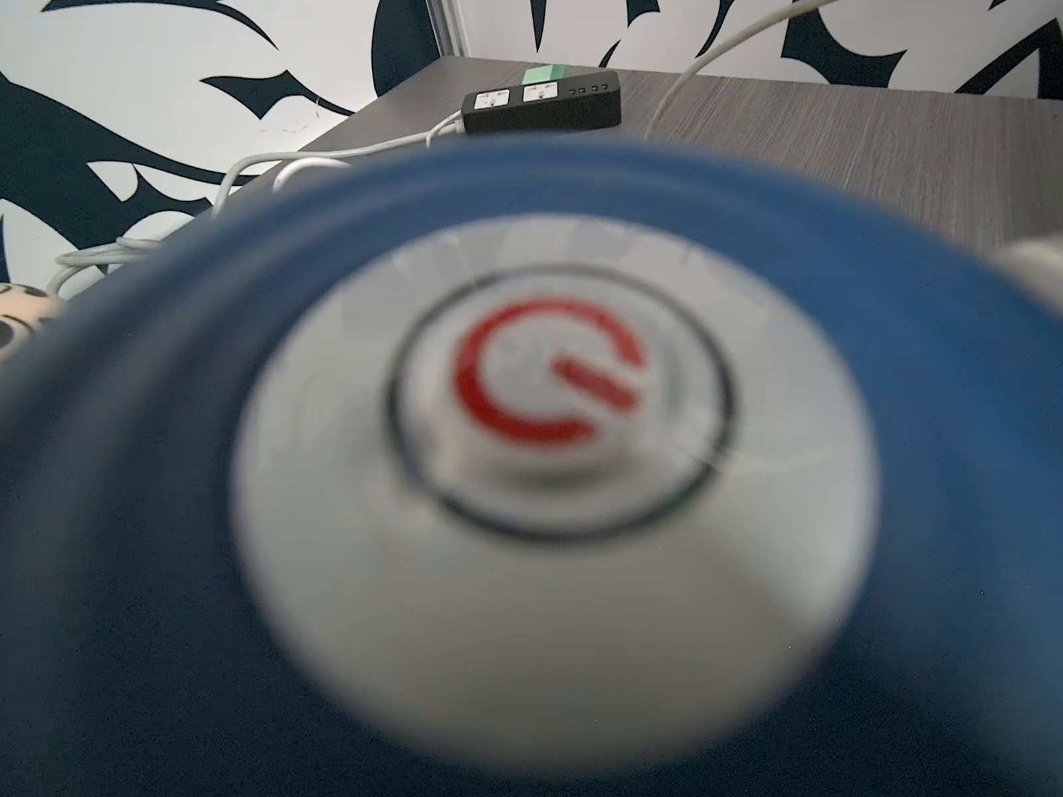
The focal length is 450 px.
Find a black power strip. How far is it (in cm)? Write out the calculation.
Position in the image: (569, 103)
Edges: (463, 120), (620, 96)
Span in the image = √((620 − 463)² + (120 − 96)²) = 159 px
Physical span ≈ 15.4 cm
Depth = focal length × physical span ÷ span in the image = 450 × 15.4 ÷ 159 = 43.6 cm
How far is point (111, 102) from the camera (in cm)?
41.1
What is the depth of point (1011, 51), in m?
0.405
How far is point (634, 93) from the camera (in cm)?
49.3
